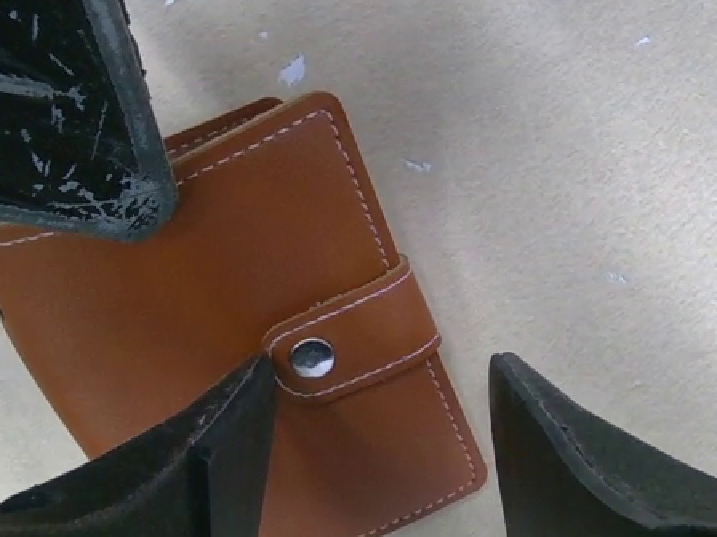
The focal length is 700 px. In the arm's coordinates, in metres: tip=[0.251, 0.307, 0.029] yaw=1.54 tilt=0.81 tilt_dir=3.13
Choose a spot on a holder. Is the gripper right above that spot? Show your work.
Holder: at (224, 253)
Going straight down, the gripper lands at: (380, 366)
Gap right in the picture ~ -0.030 m
Gap up in the picture ~ 0.024 m
Picture right, in the arm's axes = (cos(yaw), sin(yaw)) = (cos(1.54), sin(1.54)) = (0.031, 1.000)
Picture up, in the arm's axes = (-sin(yaw), cos(yaw)) = (-1.000, 0.031)
Move = gap right * picture right + gap up * picture up = -0.030 * (0.031, 1.000) + 0.024 * (-1.000, 0.031) = (-0.025, -0.029) m
New position = tip + move = (0.251, 0.307) + (-0.025, -0.029) = (0.226, 0.278) m
Distance to move = sqrt((-0.025)**2 + (-0.029)**2) = 0.038 m
Lined up (within 0.02 m)? 0.038 >= 0.02, so no
